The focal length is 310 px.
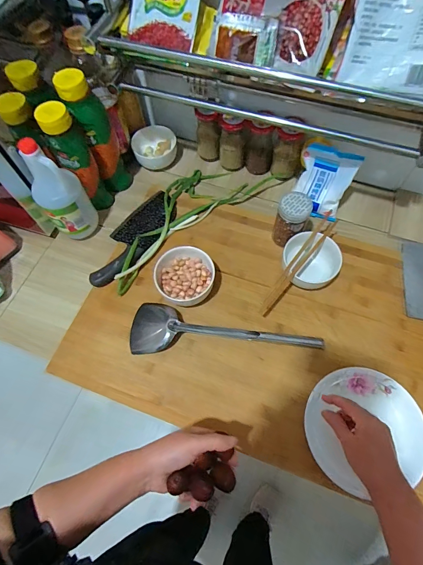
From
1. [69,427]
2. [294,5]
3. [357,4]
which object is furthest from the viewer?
[69,427]

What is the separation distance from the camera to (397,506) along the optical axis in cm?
31.7

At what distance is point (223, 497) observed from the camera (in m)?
1.002

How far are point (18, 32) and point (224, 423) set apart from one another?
770 millimetres

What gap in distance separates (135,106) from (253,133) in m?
0.282

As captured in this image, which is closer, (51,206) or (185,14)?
(185,14)

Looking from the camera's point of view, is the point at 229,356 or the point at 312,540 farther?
the point at 312,540

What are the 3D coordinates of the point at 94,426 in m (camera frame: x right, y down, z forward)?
(-0.442, 0.549, 1.185)

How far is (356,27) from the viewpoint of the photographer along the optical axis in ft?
1.358

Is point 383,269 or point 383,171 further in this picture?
point 383,171

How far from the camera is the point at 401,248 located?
0.620 meters

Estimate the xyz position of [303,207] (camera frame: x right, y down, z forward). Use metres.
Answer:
(0.162, -0.130, 0.548)

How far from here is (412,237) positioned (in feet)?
2.114

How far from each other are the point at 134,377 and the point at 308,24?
597mm

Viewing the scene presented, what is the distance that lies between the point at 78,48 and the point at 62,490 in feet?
2.137

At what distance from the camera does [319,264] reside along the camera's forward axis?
22.83 inches

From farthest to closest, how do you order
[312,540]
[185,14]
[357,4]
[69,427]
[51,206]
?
[69,427]
[312,540]
[51,206]
[185,14]
[357,4]

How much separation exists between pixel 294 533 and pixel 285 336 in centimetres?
85.3

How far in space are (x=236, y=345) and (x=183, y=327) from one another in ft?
0.323

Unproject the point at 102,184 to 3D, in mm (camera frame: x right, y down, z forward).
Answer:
(-230, -207, 670)

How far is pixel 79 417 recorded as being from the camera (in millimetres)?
1161

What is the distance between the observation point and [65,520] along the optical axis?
0.316m

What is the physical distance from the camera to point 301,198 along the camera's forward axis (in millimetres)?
555
